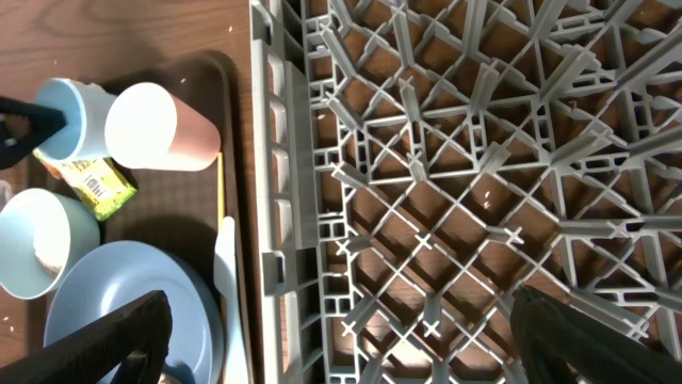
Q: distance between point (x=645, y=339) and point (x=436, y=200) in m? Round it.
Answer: Looks like 0.18 m.
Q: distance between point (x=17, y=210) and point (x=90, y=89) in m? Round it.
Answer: Looks like 0.18 m.
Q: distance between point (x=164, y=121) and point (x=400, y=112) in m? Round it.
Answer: Looks like 0.21 m.
